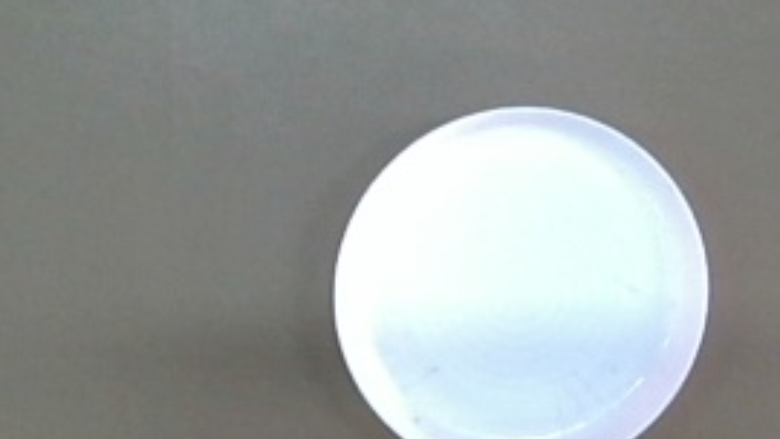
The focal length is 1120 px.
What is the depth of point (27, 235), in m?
0.559
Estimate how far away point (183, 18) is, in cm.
54.2
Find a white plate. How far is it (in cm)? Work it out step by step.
Position in the image: (521, 290)
Opposite edges: (336, 293), (706, 293)
Apparent size = 706 - 336 = 370 px
Real size: about 18.4 cm
Depth = focal length * real size / apparent size = 1120 * 18.4 / 370 = 55.7 cm
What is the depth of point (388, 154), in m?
0.557
